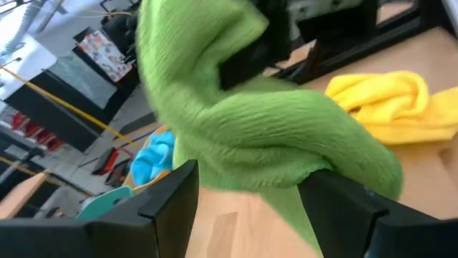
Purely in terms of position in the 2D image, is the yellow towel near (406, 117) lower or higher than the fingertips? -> The yellow towel near (406, 117) is higher in the 2D image.
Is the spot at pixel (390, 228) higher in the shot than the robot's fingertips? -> No.
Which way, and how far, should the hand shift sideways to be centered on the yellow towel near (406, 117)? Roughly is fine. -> To line the gripper up with the yellow towel near (406, 117), it needs to move 21 cm to the right.
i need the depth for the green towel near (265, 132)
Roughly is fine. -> Seen from the camera, the green towel near (265, 132) lies at a depth of 9 cm.
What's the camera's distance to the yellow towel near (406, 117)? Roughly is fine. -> The distance from the camera to the yellow towel near (406, 117) comes out to 29 cm.
